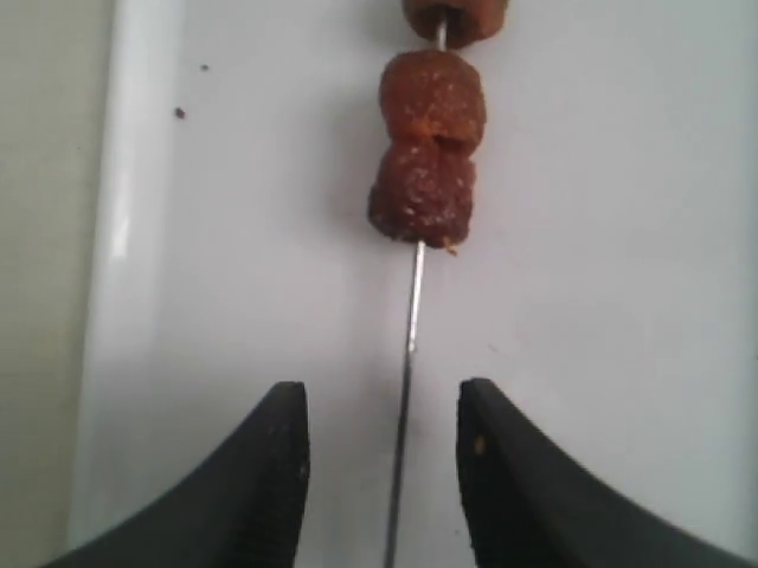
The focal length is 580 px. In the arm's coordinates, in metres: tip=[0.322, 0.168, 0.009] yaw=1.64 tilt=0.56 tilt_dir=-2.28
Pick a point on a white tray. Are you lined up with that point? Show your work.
White tray: pixel (598, 292)
Spot straight below the gripper: (423, 401)
Offset right in the image: about 0.040 m
Offset up in the image: about 0.027 m
Image right, in the arm's axes = (cos(yaw), sin(yaw)) = (cos(1.64), sin(1.64)) = (-0.069, 0.998)
Image up, in the arm's axes = (-sin(yaw), cos(yaw)) = (-0.998, -0.069)
Move = offset right * image right + offset up * image up = 0.040 * (-0.069, 0.998) + 0.027 * (-0.998, -0.069) = (-0.030, 0.038) m
New position = tip + move = (0.322, 0.168) + (-0.030, 0.038) = (0.292, 0.206) m
Distance to move = sqrt((-0.030)^2 + 0.038^2) = 0.048 m
Lined up (within 0.02 m)? 0.048 >= 0.02, so no
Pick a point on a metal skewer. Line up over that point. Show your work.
Metal skewer: pixel (441, 42)
Spot straight below the gripper: (423, 401)
Offset right in the image: about 0.004 m
Offset up in the image: about 0.087 m
Image right, in the arm's axes = (cos(yaw), sin(yaw)) = (cos(1.64), sin(1.64)) = (-0.069, 0.998)
Image up, in the arm's axes = (-sin(yaw), cos(yaw)) = (-0.998, -0.069)
Move = offset right * image right + offset up * image up = 0.004 * (-0.069, 0.998) + 0.087 * (-0.998, -0.069) = (-0.087, -0.002) m
New position = tip + move = (0.322, 0.168) + (-0.087, -0.002) = (0.235, 0.166) m
Distance to move = sqrt((-0.087)^2 + (-0.002)^2) = 0.087 m
Lined up before moving (within 0.02 m)? 0.087 >= 0.02, so no
